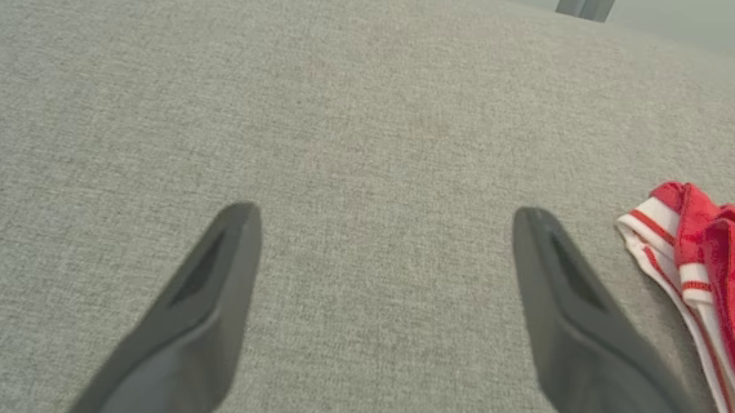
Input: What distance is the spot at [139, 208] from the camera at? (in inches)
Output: 8.8 inches
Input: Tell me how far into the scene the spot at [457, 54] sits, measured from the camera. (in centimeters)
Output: 35.0 centimeters
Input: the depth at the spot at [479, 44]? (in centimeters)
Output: 36.8 centimeters
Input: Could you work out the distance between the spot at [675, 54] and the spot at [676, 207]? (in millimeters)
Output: 234 millimeters
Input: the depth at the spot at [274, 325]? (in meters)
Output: 0.202 meters
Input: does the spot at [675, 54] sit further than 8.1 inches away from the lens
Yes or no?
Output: yes
